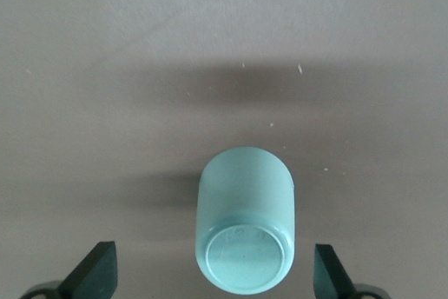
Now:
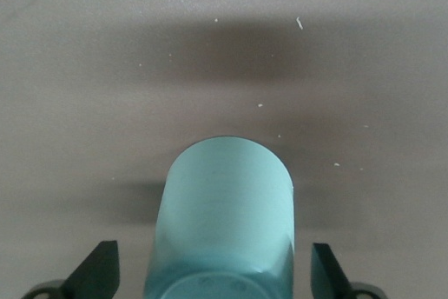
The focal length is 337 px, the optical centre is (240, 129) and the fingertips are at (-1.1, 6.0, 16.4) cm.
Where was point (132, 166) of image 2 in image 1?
[175, 166]
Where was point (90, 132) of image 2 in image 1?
[147, 140]
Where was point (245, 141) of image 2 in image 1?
[260, 151]
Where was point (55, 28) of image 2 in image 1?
[130, 67]
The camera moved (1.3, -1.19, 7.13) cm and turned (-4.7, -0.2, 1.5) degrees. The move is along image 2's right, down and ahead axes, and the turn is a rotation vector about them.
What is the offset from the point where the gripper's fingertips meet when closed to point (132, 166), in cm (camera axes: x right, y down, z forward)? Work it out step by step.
In image 1: (175, 166)
Lens distortion: small
Without the rotation = (175, 166) rotated by (4.7, 0.2, -1.5) degrees = (177, 140)
Parallax in x = 177 - 132 = 45 px
Pixels from centre = 177 - 240 = -63 px
Depth = (focal length · move right - pixels from centre · move ahead) / parallax = (337 · 1.3 - (-63) · 7.13) / 45 = (438.1 - (-449.19)) / 45 = 887.29 / 45 = 19.7 cm
Right of the camera = (x - centre x) · depth / focal length = (132 - 240) · 19.7 / 337 = -6.3 cm
Down from the camera = (y - centre y) · depth / focal length = (166 - 129) · 19.7 / 337 = 2.2 cm
Offset = (right, down, depth) - fingertips = (-6.3, 2.2, 19.7) - (-1.1, 6.0, 16.4) = (-5.2, -3.8, 3.3) cm
Would the fingertips close on that exact spot? no
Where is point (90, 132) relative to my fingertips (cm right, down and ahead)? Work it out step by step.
In image 1: (147, 140)
Lens distortion: small
Without the rotation = (147, 140) rotated by (4.7, 0.2, -1.5) degrees = (148, 115)
Parallax in x = 148 - 90 = 58 px
Pixels from centre = 148 - 240 = -92 px
Depth = (focal length · move right - pixels from centre · move ahead) / parallax = (337 · 1.3 - (-92) · 7.13) / 58 = (438.1 - (-655.96)) / 58 = 1094.06 / 58 = 18.9 cm
Right of the camera = (x - centre x) · depth / focal length = (90 - 240) · 18.9 / 337 = -8.4 cm
Down from the camera = (y - centre y) · depth / focal length = (132 - 129) · 18.9 / 337 = 0.2 cm
Offset = (right, down, depth) - fingertips = (-8.4, 0.2, 18.9) - (-1.1, 6.0, 16.4) = (-7.3, -5.8, 2.5) cm
Would the fingertips close on that exact spot? no
